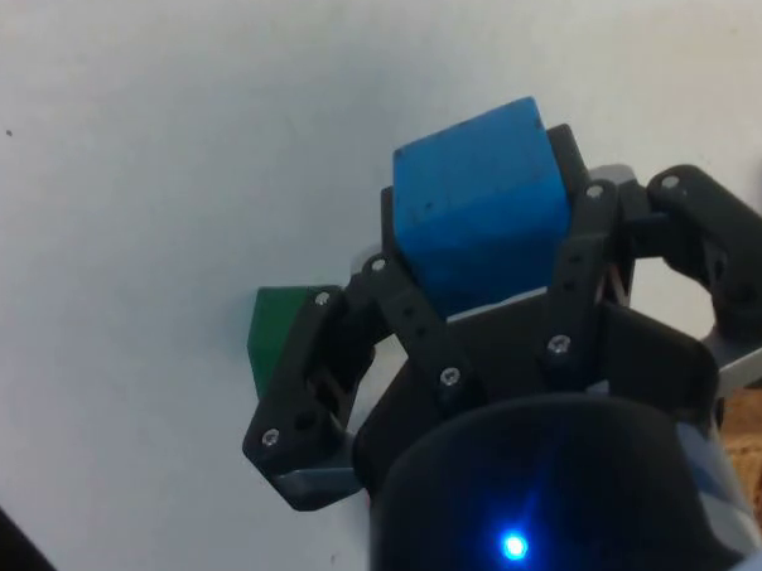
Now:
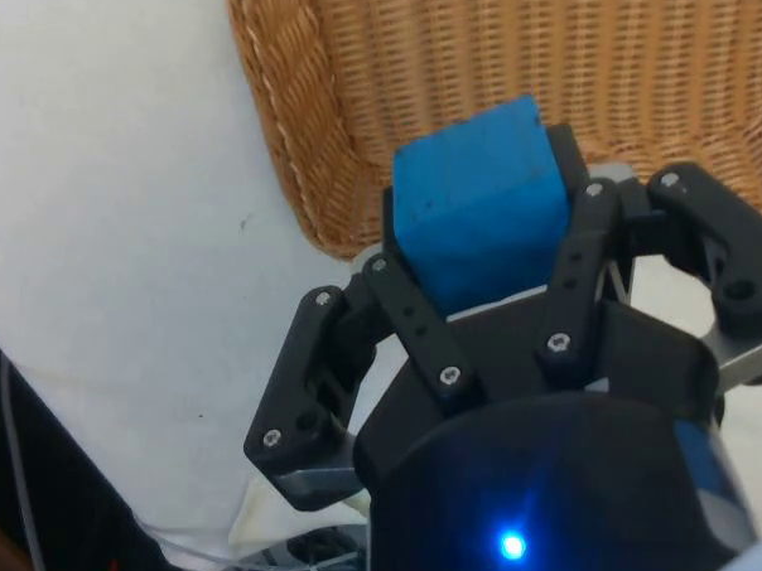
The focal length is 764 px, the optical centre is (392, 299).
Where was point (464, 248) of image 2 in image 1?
moved
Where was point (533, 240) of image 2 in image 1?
moved
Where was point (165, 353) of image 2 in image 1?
out of view
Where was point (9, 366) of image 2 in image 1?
out of view
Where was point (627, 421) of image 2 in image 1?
on the gripper
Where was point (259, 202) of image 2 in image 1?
[348, 550]
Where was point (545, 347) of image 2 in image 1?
moved
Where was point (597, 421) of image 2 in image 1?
on the gripper
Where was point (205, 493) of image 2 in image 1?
out of view
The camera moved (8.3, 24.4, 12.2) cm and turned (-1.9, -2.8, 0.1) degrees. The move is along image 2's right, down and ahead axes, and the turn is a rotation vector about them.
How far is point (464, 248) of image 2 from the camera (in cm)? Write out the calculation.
In image 1: it moved, so can't triangulate
Depth ≈ 18.5 cm
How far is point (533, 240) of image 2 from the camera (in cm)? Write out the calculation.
In image 1: it moved, so can't triangulate
Depth ≈ 18.2 cm
